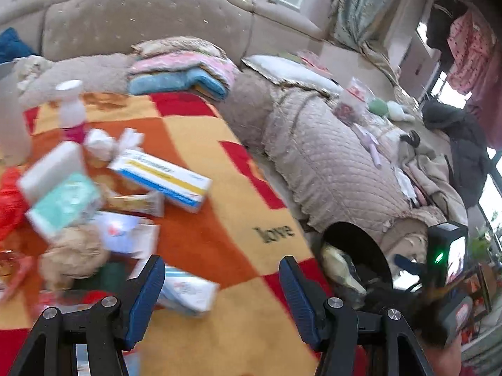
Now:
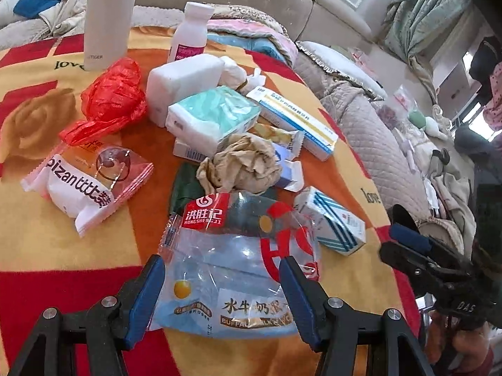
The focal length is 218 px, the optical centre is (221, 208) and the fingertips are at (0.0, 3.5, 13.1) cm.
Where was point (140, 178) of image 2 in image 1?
[23, 269]
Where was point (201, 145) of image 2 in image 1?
[47, 241]
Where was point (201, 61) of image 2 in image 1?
[56, 155]
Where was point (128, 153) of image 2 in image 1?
[12, 253]
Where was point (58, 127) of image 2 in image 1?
out of view
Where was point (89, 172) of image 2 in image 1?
out of view
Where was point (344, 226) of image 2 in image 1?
[174, 297]
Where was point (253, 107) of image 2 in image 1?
[90, 191]
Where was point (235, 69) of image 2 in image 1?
[99, 143]
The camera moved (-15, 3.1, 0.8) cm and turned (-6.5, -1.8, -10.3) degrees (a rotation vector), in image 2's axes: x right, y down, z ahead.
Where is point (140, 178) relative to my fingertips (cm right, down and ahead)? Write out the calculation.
Same point in image 1: (23, 269)
Lens distortion: too large to triangulate
Depth ≈ 14.7 cm
Right of the camera ≈ -5.8 cm
Down from the camera ≈ -2.1 cm
From the fingertips = (right, down, depth) − fingertips = (-5.8, -2.1, 14.7) − (0.0, 3.5, 13.1) = (-5.8, -5.6, 1.6) cm
Between the fingers? no
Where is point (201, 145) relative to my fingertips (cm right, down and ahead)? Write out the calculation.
Same point in image 1: (47, 241)
Lens distortion: too large to triangulate
Depth ≈ 16.0 cm
Right of the camera ≈ -1.6 cm
Down from the camera ≈ -4.8 cm
From the fingertips = (right, down, depth) − fingertips = (-1.6, -4.8, 16.0) − (0.0, 3.5, 13.1) = (-1.6, -8.3, 2.9) cm
Between the fingers? no
